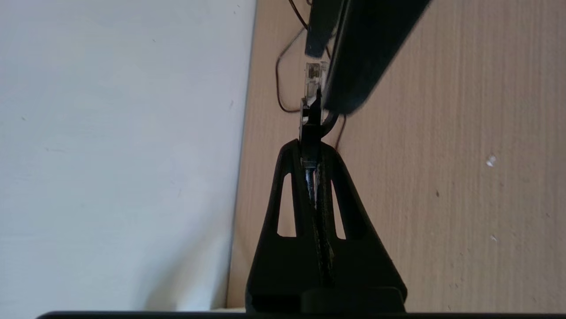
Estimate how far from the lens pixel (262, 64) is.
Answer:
595 mm
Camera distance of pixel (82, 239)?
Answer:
368 mm
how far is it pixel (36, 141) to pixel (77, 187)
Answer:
70 mm
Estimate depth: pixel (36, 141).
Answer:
339 mm
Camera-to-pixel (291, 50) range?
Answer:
552 mm
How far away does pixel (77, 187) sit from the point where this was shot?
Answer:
367 mm
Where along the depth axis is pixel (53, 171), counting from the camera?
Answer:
349 mm
